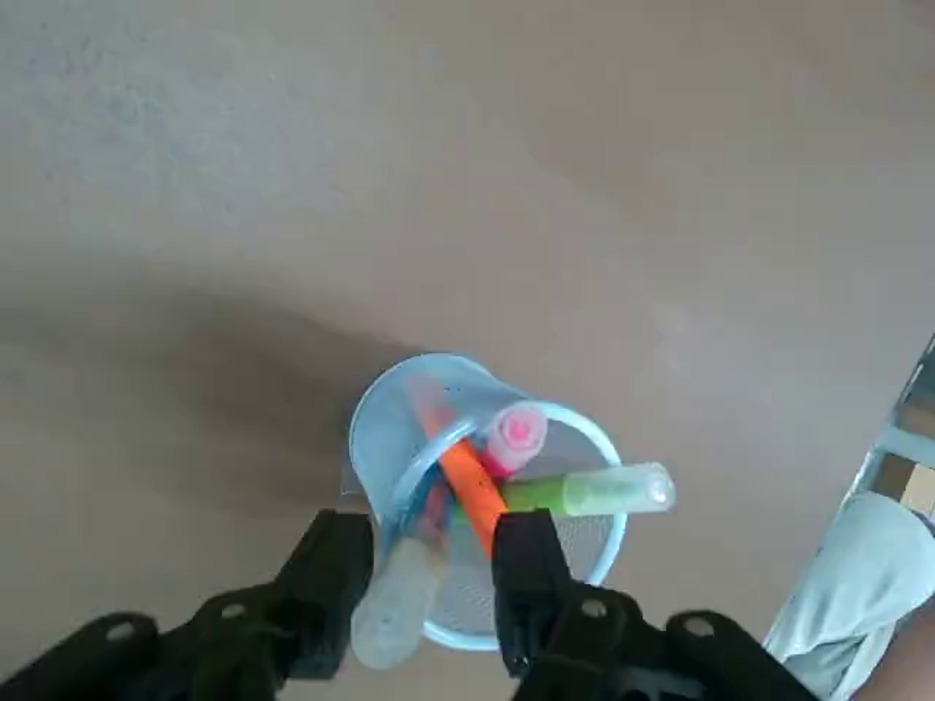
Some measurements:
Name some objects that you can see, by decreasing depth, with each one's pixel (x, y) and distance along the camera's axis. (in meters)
1. blue mesh pen holder: [390, 453], 0.212 m
2. orange marker: [476, 494], 0.207 m
3. green marker: [630, 488], 0.172 m
4. pink marker: [516, 434], 0.159 m
5. blue marker: [387, 624], 0.123 m

